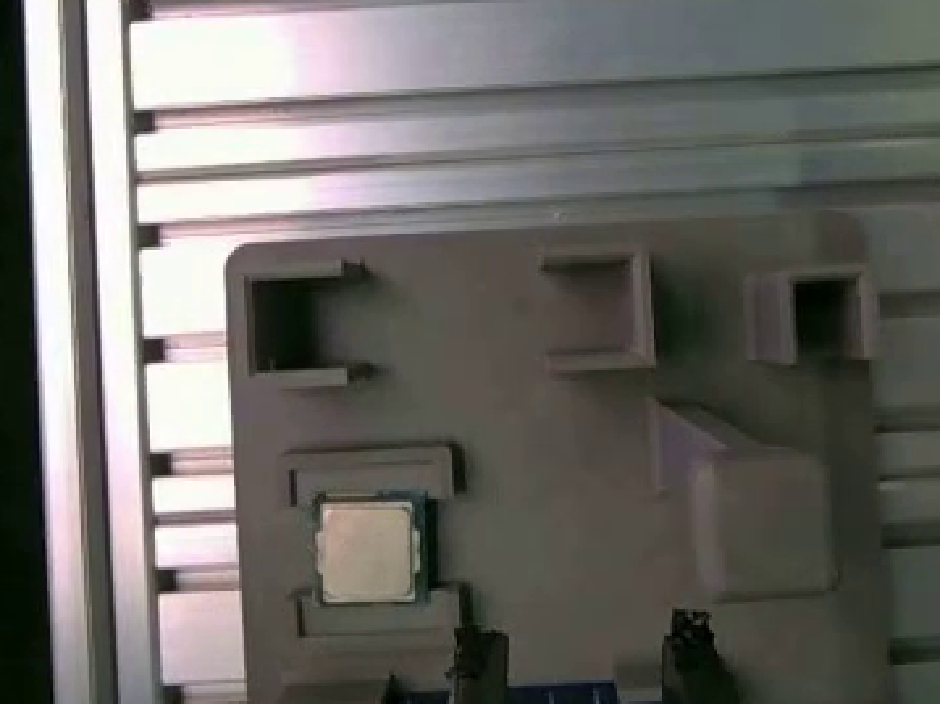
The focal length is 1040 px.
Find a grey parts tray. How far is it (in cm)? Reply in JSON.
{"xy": [599, 426], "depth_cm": 35.4}
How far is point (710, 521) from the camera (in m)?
0.215
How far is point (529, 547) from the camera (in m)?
0.352
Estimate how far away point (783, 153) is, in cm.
36.4
